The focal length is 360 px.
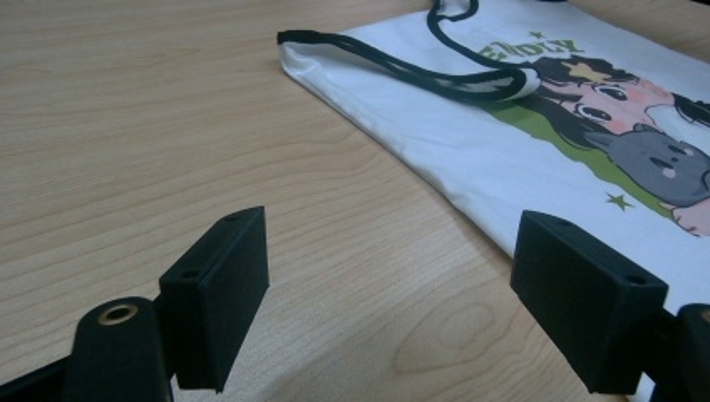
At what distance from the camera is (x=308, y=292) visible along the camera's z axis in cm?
13.6

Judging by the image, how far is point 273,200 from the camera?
170 millimetres

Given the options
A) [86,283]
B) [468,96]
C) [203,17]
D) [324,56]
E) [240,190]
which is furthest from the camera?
[203,17]

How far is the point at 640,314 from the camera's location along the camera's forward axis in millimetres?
64

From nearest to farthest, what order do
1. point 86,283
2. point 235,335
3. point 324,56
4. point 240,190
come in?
point 235,335, point 86,283, point 240,190, point 324,56

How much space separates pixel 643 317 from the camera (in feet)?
0.209

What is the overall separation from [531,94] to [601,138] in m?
0.058

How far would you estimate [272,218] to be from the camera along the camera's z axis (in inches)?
6.39

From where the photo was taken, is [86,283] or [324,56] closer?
[86,283]

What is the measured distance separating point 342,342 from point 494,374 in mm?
51

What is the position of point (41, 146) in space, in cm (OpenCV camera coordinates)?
(-16.4, -2.9, 18.9)

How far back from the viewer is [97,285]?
13.3 centimetres

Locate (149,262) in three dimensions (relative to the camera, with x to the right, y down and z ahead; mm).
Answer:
(-80, 24, 142)

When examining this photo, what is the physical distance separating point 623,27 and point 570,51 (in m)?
0.132

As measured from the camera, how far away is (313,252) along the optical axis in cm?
15.0

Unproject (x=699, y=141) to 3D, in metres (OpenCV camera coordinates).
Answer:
(0.217, -0.037, 0.226)

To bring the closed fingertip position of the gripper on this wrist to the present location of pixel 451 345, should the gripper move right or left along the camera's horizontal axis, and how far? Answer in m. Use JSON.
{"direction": "right", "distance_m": 0.023}

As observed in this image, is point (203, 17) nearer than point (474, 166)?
No

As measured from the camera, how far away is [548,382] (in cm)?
11.8

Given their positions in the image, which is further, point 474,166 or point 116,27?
point 116,27

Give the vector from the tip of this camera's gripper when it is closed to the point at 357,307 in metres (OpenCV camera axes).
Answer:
(-0.009, 0.032, 0.021)

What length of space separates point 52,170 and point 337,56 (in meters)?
0.195

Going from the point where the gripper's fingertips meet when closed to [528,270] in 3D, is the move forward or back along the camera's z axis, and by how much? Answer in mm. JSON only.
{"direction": "back", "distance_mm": 20}

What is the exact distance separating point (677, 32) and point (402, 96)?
1.206 feet

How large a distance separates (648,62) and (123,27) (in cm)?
45.9

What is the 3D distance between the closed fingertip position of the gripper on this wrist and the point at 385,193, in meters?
0.067

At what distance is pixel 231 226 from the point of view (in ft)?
0.275
